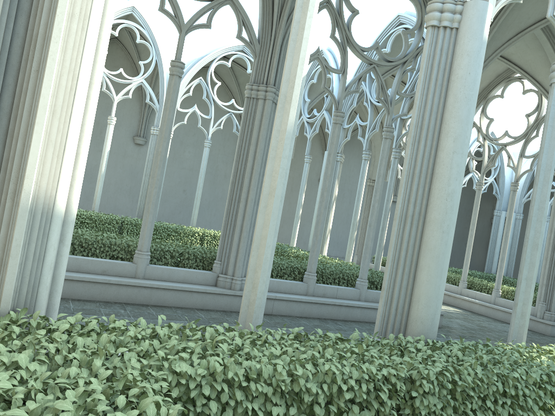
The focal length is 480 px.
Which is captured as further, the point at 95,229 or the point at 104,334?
the point at 95,229

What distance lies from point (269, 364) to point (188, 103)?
19319 mm

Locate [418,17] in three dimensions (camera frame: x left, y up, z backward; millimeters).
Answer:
(-3063, 4145, -10429)

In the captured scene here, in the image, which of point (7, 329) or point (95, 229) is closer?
point (7, 329)

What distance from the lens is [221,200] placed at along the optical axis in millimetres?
21960

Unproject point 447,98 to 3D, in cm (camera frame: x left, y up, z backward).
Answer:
(-160, 103, -452)

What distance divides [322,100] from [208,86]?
6.82m

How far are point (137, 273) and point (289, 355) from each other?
5459 mm

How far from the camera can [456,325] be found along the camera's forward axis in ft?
37.2

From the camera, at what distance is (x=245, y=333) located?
3.51 meters

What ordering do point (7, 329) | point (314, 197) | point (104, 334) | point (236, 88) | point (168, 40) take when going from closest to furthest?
point (104, 334), point (7, 329), point (168, 40), point (236, 88), point (314, 197)

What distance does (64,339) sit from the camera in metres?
2.72

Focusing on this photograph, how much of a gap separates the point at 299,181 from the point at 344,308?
14.5 m

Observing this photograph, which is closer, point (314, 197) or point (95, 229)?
point (95, 229)

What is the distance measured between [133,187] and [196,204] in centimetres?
451

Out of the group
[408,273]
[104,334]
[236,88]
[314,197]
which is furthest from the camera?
[314,197]

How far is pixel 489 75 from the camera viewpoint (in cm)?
1551

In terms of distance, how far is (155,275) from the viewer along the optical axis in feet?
26.7

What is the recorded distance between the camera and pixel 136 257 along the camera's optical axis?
7991 mm

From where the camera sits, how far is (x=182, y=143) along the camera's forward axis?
21.0 meters

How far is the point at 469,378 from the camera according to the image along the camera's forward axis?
11.4 feet

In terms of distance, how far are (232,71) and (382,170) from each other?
39.1 feet

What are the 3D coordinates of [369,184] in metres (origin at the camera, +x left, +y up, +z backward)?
(-3.90, 1.00, -20.39)
